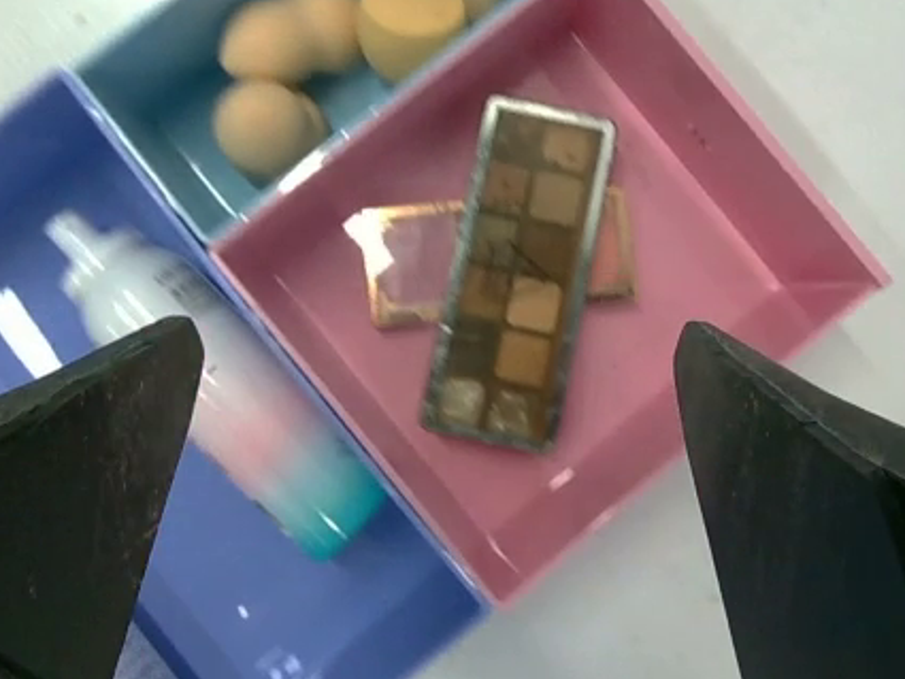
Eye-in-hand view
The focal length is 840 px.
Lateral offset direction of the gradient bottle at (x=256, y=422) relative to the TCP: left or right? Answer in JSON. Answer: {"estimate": "left"}
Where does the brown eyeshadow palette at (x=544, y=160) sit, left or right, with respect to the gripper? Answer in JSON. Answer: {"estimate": "right"}
